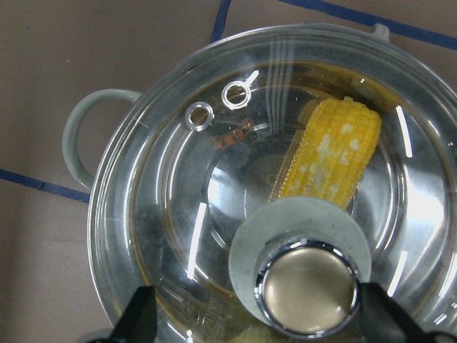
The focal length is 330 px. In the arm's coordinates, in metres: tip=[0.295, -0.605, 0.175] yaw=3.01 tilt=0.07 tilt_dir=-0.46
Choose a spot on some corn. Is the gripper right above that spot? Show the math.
Corn: at (333, 151)
Where the gripper would land: (254, 291)
Offset right in the picture ≈ 0.056 m
Offset up in the picture ≈ 0.064 m
Picture right, in the arm's axes = (cos(yaw), sin(yaw)) = (cos(3.01), sin(3.01)) = (-0.991, 0.131)
Picture up, in the arm's axes = (-sin(yaw), cos(yaw)) = (-0.131, -0.991)
Move = offset right × picture right + offset up × picture up = 0.056 × (-0.991, 0.131) + 0.064 × (-0.131, -0.991) = (-0.064, -0.056) m
Goal = tip + move = (0.295, -0.605) + (-0.064, -0.056) = (0.231, -0.661) m
Distance to move = √((-0.064)² + (-0.056)²) = 0.085 m
Lined up (within 0.02 m)? 0.085 ≥ 0.02, so no
